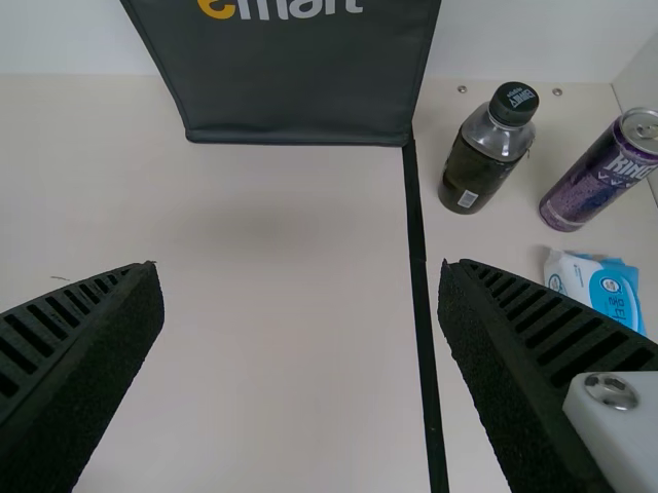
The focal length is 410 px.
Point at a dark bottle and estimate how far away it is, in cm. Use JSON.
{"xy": [497, 136], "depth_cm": 38.8}
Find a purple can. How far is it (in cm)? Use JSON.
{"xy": [622, 156], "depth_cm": 37.1}
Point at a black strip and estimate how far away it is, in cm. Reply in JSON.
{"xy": [437, 464], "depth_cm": 38.4}
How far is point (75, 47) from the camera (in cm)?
56.1
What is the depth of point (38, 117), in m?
0.566
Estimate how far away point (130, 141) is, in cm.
54.8
